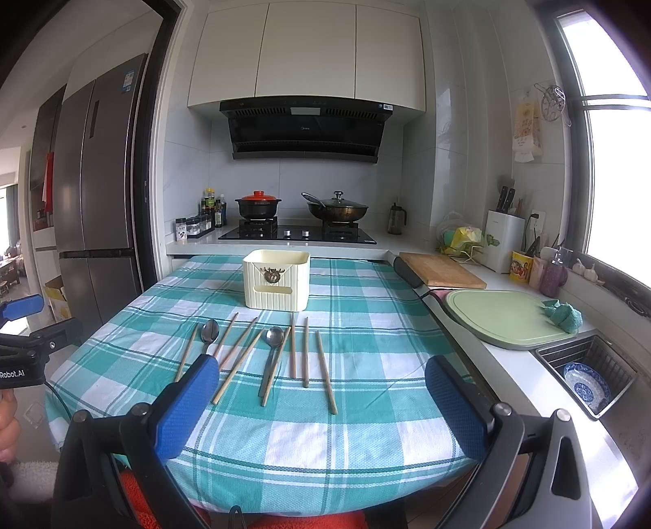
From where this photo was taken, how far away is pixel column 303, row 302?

Maybe 24.8 inches.

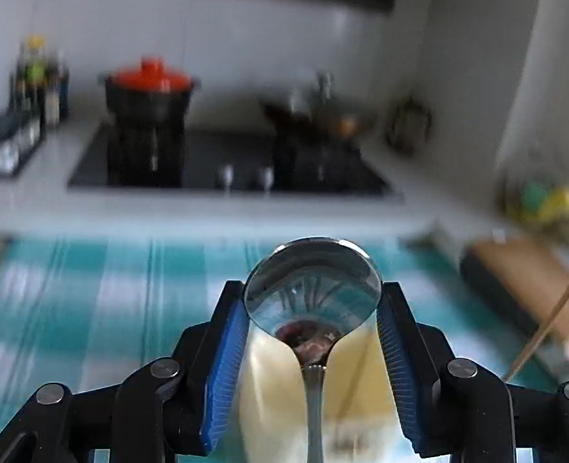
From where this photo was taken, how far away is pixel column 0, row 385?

Maybe 14.8 inches.

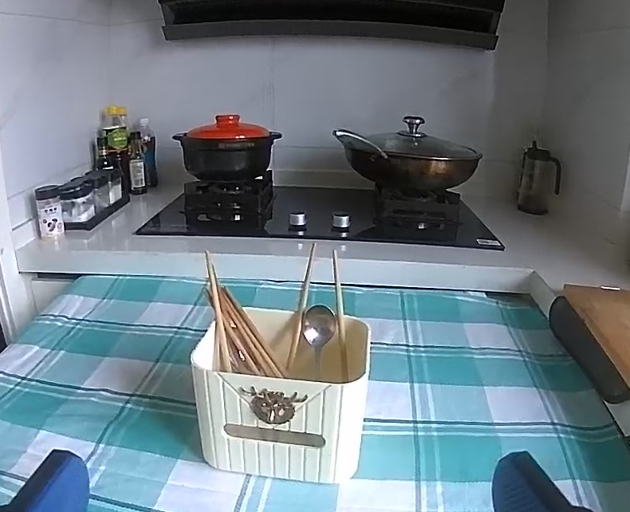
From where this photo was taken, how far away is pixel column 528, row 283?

Maybe 33.7 inches.

